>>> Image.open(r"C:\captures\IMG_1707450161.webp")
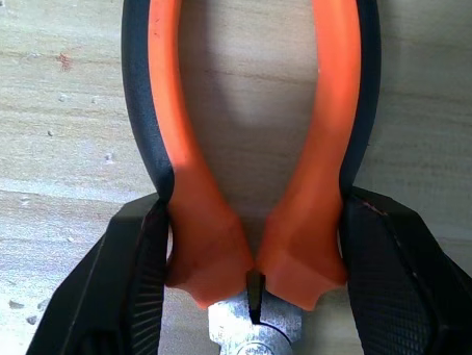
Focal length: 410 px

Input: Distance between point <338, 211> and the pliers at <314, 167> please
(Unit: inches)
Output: 0.4 in
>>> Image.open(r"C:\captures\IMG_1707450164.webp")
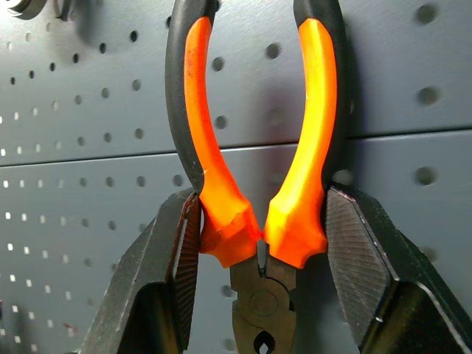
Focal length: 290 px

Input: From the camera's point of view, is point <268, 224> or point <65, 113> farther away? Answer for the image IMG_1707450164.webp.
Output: Point <65, 113>
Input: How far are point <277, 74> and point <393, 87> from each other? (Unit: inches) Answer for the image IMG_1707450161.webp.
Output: 1.2 in
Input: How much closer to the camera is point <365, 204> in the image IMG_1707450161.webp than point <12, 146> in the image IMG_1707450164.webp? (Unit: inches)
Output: 4.9 in
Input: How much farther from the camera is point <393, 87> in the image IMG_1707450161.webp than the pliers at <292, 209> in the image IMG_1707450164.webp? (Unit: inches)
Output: 0.8 in
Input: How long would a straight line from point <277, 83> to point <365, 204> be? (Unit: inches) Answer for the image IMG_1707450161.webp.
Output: 1.5 in
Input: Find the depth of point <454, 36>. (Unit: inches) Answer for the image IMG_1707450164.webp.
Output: 3.5 in
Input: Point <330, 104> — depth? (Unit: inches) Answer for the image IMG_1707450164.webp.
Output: 3.4 in
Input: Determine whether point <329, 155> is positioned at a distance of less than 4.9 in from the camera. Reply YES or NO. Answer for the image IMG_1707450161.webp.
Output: YES
